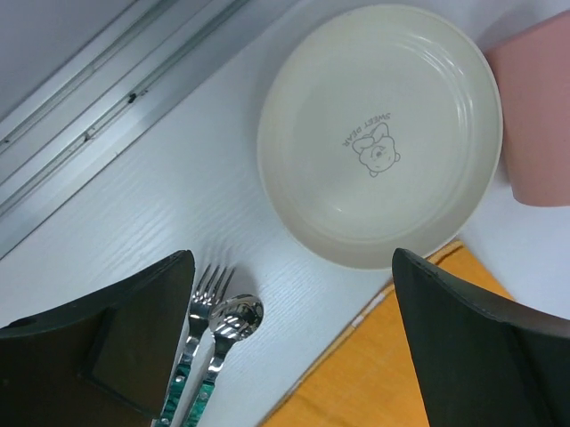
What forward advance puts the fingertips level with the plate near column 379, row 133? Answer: Approx. 6.1 inches.
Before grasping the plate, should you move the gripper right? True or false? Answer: True.
